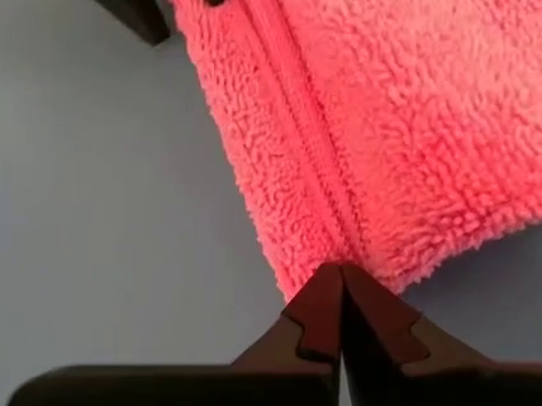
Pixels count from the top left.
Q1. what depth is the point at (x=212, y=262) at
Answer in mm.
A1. about 157 mm

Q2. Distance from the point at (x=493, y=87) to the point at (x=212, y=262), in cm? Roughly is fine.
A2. about 11 cm

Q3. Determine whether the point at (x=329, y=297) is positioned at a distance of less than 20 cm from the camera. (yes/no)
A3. yes

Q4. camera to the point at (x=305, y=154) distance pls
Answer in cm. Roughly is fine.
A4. about 12 cm

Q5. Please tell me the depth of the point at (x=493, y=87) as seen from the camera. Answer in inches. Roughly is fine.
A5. about 4 in

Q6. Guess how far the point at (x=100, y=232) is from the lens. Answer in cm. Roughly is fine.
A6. about 19 cm

